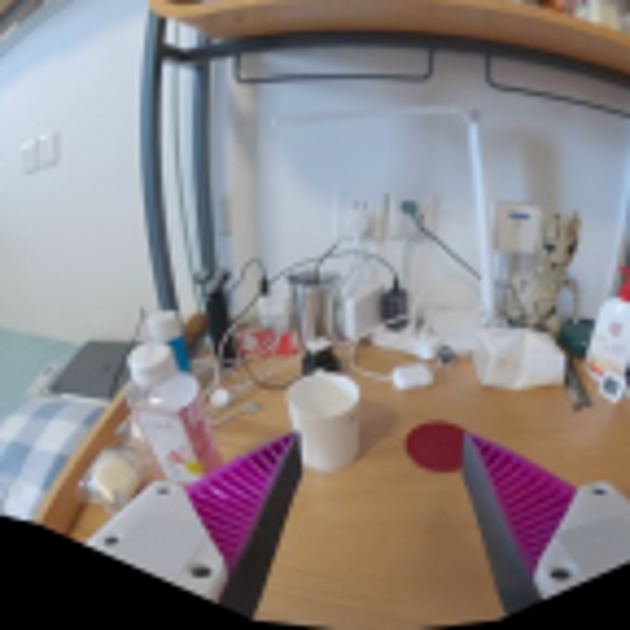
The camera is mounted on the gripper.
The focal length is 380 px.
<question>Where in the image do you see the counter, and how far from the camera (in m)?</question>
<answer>[391, 544], 0.31 m</answer>
